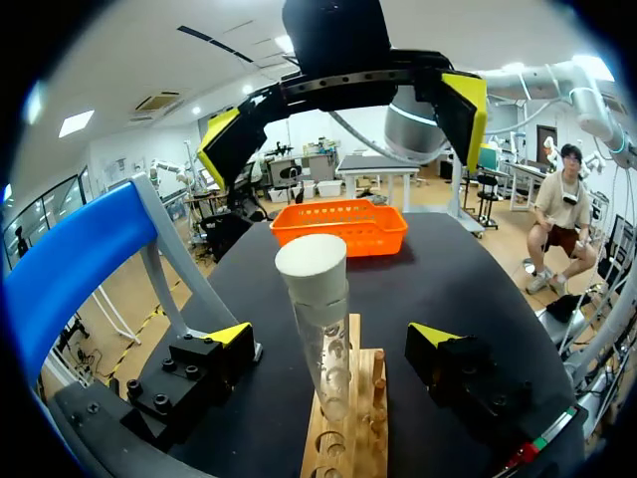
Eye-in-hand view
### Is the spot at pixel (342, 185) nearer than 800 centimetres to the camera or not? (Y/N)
Y

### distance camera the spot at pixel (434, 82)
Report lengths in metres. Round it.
0.09

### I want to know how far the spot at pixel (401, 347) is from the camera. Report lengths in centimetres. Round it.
26

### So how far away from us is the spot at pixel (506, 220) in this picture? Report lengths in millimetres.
2243

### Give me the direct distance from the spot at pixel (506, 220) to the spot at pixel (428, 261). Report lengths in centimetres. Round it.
302

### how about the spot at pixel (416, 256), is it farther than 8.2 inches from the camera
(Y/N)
Y

